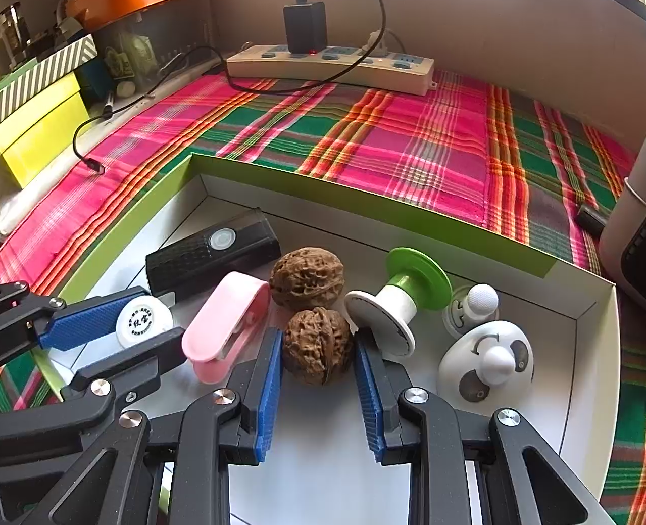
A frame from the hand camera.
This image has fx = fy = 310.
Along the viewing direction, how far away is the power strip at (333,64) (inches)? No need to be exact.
~11 in
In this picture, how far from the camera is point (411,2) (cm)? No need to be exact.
~28 cm
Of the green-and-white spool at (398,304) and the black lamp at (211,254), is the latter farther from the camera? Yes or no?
Yes
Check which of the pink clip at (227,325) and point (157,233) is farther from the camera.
Point (157,233)
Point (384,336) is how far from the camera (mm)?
~114 mm
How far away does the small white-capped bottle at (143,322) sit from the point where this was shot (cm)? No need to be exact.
~11 cm
